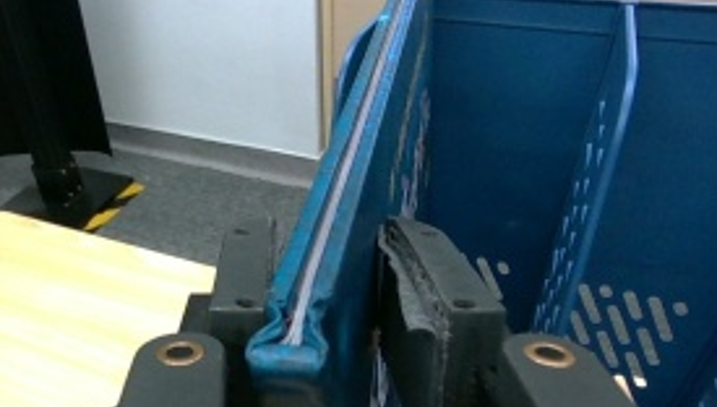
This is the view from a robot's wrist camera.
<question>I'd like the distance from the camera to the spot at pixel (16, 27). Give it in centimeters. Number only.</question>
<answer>127.9</answer>
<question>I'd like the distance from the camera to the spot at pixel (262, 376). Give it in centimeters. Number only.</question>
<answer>6.5</answer>
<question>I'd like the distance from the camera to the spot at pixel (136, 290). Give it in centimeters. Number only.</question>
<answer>47.4</answer>
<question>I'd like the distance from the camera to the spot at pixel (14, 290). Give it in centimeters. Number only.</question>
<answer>46.7</answer>
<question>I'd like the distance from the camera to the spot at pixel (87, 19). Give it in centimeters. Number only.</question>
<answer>162.9</answer>
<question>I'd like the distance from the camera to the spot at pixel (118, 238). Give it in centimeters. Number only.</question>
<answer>145.2</answer>
